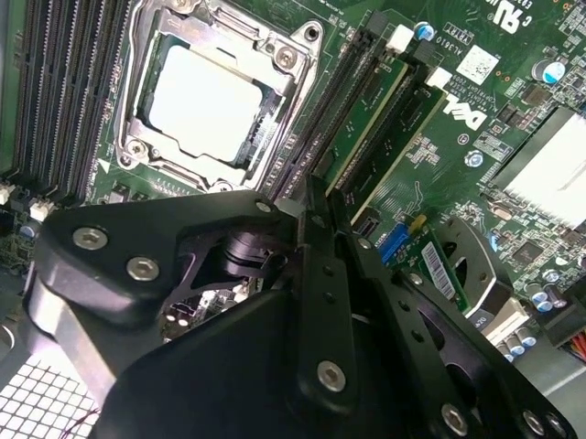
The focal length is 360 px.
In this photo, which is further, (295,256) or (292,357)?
(295,256)

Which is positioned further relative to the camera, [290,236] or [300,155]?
[300,155]

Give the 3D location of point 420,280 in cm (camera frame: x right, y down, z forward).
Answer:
(4.2, 2.1, 11.9)

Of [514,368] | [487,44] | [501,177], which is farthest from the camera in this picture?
[501,177]

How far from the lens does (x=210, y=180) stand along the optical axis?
18.2 cm

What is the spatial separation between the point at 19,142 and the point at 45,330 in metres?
0.15

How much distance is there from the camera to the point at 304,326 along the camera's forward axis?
71 millimetres

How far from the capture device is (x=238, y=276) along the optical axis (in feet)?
0.35

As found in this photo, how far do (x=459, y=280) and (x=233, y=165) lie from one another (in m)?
0.11

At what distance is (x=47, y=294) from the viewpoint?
0.07 meters

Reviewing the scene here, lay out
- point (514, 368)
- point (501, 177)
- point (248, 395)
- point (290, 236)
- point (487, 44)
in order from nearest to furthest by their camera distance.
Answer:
point (248, 395)
point (514, 368)
point (290, 236)
point (487, 44)
point (501, 177)

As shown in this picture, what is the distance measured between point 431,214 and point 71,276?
16.6 cm

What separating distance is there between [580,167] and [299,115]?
0.13 m

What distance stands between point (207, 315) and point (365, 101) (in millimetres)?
164

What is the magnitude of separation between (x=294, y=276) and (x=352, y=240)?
0.04 meters

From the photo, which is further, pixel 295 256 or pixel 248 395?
pixel 295 256

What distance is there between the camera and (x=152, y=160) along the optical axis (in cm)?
17.8

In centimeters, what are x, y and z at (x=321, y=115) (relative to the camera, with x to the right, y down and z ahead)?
(1.4, -4.6, 16.3)

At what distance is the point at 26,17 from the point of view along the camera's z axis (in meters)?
0.15

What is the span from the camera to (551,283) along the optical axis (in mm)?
203

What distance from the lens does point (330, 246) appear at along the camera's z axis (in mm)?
114

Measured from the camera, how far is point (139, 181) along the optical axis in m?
0.19

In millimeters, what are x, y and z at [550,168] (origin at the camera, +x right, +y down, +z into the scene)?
(116, -22, 160)
